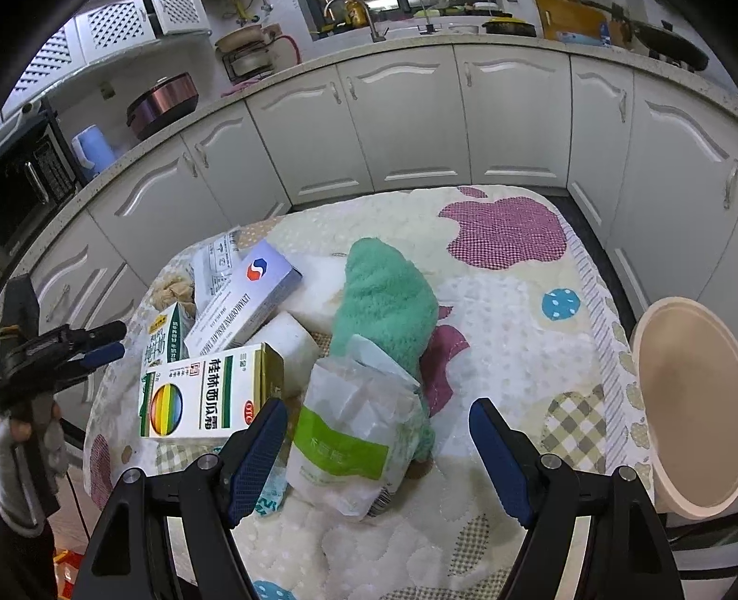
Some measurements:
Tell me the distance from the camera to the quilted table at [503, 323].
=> 18.5 centimeters.
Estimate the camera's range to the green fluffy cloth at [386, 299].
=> 16.2 centimeters.
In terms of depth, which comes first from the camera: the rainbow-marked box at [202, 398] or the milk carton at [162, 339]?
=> The rainbow-marked box.
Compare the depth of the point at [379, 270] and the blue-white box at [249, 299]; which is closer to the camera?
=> The point at [379, 270].
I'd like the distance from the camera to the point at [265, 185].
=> 124.7 centimeters.
